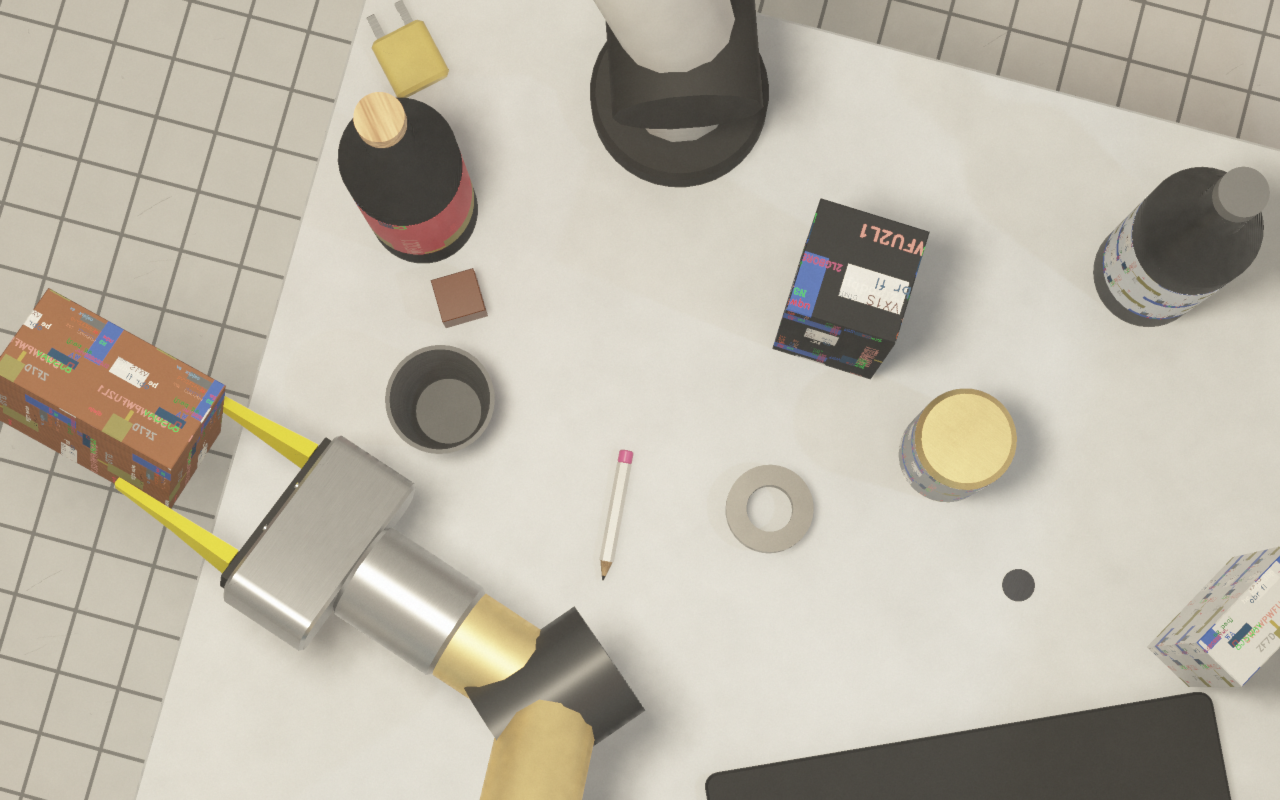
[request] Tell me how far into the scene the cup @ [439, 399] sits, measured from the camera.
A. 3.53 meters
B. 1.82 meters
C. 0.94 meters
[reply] B
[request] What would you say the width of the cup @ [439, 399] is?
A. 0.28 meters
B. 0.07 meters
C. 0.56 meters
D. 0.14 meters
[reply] B
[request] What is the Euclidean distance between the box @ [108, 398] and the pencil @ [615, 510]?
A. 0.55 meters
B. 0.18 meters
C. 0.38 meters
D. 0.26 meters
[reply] C
